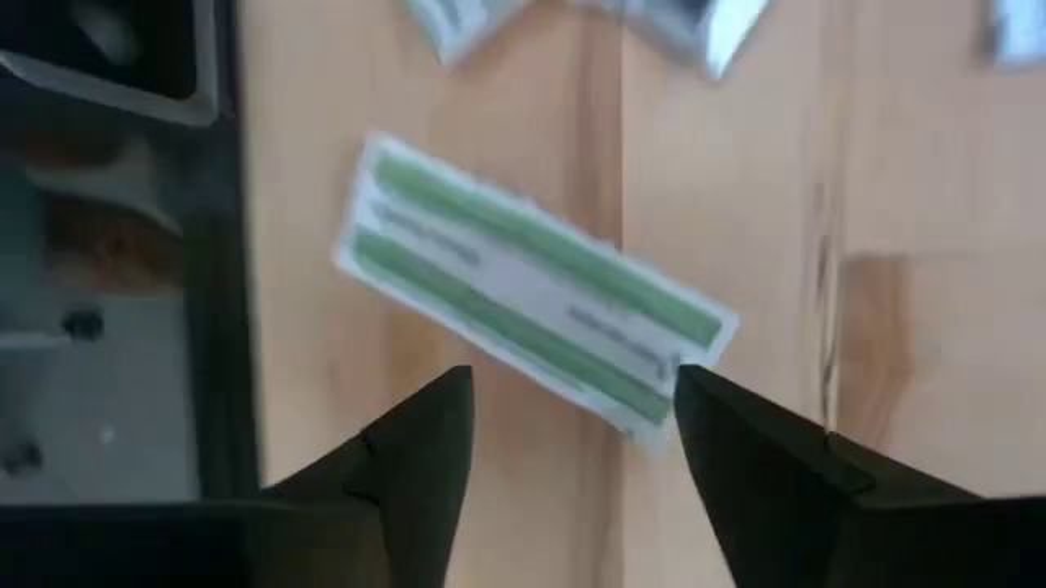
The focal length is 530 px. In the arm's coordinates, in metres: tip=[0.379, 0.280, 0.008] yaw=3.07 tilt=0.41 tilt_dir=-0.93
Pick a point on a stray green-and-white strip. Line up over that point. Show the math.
Stray green-and-white strip: pixel (531, 306)
Spot straight below the gripper: (588, 374)
Offset right in the image ≈ -0.013 m
Offset up in the image ≈ 0.015 m
Image right, in the arm's axes = (cos(yaw), sin(yaw)) = (cos(3.07), sin(3.07)) = (-0.997, 0.072)
Image up, in the arm's axes = (-sin(yaw), cos(yaw)) = (-0.072, -0.997)
Move = offset right * image right + offset up * image up = -0.013 * (-0.997, 0.072) + 0.015 * (-0.072, -0.997) = (0.012, -0.016) m
New position = tip + move = (0.379, 0.280) + (0.012, -0.016) = (0.391, 0.264) m
Distance to move = sqrt(0.012^2 + (-0.016)^2) = 0.02000 m
Lined up before moving (within 0.02 m)? 0.02000 >= 0.02, so no
